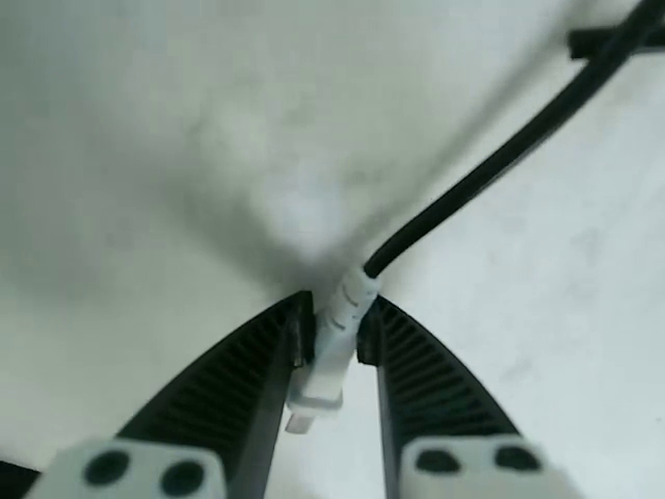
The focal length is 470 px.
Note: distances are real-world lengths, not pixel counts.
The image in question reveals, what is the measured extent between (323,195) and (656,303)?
0.284ft

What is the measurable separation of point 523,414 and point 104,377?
0.451ft

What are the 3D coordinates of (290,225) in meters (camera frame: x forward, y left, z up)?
(0.107, 0.008, 0.004)

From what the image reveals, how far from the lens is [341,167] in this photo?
96 millimetres

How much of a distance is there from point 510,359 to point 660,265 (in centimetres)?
4.6

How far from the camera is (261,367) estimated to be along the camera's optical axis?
0.10 meters

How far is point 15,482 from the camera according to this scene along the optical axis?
0.21m

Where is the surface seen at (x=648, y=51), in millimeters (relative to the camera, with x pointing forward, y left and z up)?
(76, -52, 31)

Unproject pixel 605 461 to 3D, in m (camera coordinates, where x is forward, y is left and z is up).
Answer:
(0.173, -0.102, -0.080)

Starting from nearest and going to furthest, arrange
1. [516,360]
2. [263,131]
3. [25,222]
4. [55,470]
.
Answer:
[55,470] → [263,131] → [25,222] → [516,360]

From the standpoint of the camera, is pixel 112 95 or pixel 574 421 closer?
pixel 112 95

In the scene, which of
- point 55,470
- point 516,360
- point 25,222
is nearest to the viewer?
point 55,470

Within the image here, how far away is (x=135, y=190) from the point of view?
0.10m

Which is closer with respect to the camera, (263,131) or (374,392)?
(263,131)

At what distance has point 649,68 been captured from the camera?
79 mm

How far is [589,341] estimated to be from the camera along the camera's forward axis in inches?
5.02

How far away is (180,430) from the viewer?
0.276 ft

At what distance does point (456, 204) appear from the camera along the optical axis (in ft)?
0.31

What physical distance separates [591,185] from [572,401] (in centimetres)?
8.4

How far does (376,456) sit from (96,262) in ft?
0.41

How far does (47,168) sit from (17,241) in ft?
0.09

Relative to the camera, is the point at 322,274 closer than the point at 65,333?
Yes

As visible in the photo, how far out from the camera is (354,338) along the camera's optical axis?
0.12 meters
